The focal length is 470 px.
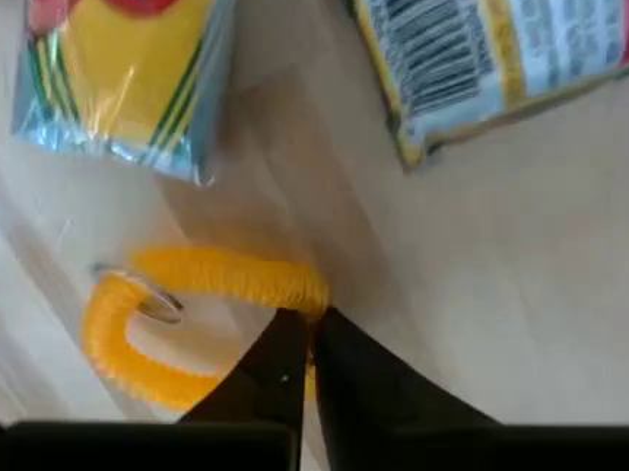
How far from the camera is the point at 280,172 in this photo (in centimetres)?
9.4

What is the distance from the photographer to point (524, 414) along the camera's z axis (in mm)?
112

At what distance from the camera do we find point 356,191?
0.094 meters

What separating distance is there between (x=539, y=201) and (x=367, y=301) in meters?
0.038

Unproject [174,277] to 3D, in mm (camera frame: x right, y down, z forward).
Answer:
(-31, 9, 100)

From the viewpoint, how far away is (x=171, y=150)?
7.7cm

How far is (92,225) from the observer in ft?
0.331

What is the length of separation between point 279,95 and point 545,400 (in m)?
0.088

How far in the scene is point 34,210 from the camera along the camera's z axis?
101 millimetres

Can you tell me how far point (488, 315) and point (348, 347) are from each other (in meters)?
0.036

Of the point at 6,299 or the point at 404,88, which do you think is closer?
the point at 404,88

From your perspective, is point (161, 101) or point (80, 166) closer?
point (161, 101)

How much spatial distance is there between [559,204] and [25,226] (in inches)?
4.41

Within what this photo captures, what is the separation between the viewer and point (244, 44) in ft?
0.280

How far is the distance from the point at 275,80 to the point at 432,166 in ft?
0.110

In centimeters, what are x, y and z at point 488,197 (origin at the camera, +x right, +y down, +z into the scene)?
(3.2, -0.7, 9.3)

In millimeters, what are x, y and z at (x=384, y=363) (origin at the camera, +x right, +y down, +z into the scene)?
(11, 20, 76)

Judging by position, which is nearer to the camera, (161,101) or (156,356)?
(161,101)

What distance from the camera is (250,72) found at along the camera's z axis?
0.087 metres

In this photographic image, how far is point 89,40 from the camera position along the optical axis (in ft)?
0.227

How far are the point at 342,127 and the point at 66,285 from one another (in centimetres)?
7.4
